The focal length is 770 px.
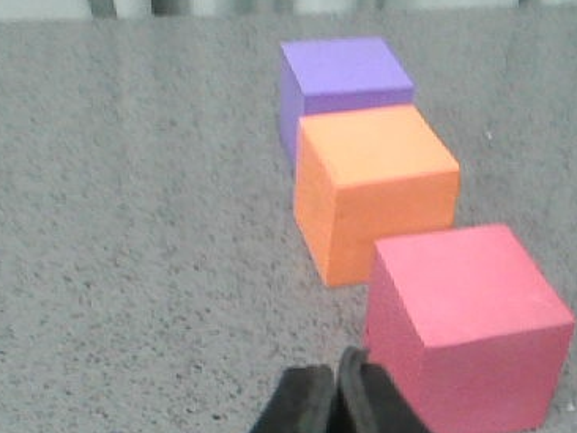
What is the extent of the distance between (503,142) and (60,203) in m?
0.27

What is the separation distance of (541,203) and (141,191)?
0.732 ft

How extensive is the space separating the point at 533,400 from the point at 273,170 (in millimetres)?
213

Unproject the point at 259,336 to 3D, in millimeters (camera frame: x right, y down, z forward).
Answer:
(-13, 53, 344)

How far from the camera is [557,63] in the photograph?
1.870 ft

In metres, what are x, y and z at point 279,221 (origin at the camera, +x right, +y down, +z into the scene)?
(-0.005, 0.003, 0.412)

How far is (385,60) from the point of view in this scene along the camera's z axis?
1.416 ft

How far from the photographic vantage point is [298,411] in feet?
0.33

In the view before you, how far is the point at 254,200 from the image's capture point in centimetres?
42.6

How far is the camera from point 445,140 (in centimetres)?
48.2

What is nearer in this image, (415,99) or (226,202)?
(226,202)

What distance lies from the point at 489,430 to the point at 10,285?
0.739ft

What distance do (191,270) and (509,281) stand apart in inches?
6.28

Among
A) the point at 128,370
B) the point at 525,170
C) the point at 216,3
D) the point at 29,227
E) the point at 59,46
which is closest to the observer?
the point at 128,370

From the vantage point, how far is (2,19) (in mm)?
600

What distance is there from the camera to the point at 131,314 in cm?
35.4

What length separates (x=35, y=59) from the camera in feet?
1.81

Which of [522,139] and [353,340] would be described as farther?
[522,139]

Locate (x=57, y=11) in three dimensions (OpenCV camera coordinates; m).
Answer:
(-0.174, -0.155, 0.605)

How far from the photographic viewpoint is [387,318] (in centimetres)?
29.9

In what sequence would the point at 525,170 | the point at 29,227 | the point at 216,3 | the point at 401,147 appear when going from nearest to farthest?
the point at 401,147, the point at 29,227, the point at 525,170, the point at 216,3

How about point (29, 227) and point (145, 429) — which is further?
point (29, 227)

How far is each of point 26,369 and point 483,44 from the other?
0.42m
